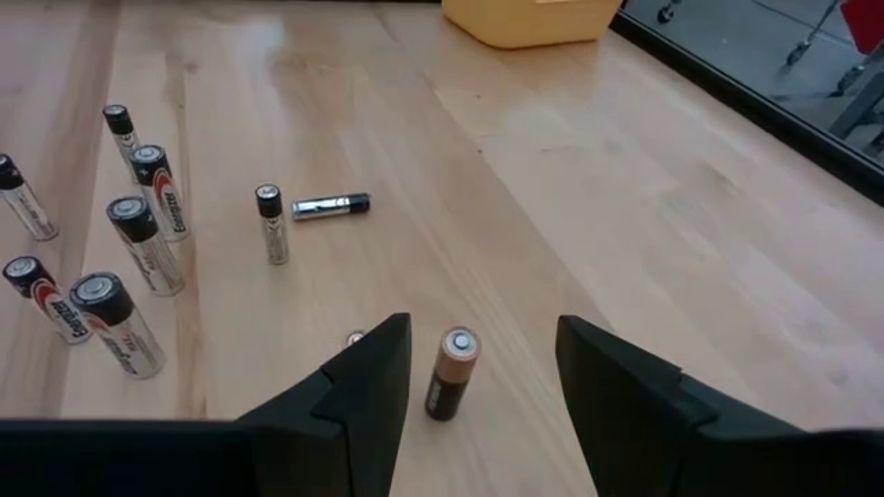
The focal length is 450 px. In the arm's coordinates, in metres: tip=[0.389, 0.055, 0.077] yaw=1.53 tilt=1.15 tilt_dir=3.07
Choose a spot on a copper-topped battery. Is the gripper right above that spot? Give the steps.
Copper-topped battery: at (449, 373)
Where the gripper would land: (453, 463)
Gap right in the image ≈ -0.006 m
Gap up in the image ≈ 0.017 m
Image right, in the arm's axes = (cos(yaw), sin(yaw)) = (cos(1.53), sin(1.53)) = (0.041, 0.999)
Image up, in the arm's axes = (-sin(yaw), cos(yaw)) = (-0.999, 0.041)
Move = gap right × image right + gap up × image up = -0.006 × (0.041, 0.999) + 0.017 × (-0.999, 0.041) = (-0.017, -0.005) m
New position = tip + move = (0.389, 0.055) + (-0.017, -0.005) = (0.372, 0.050) m
Distance to move = √((-0.017)² + (-0.005)²) = 0.018 m
Lined up (within 0.02 m)? 0.018 < 0.02, so yes
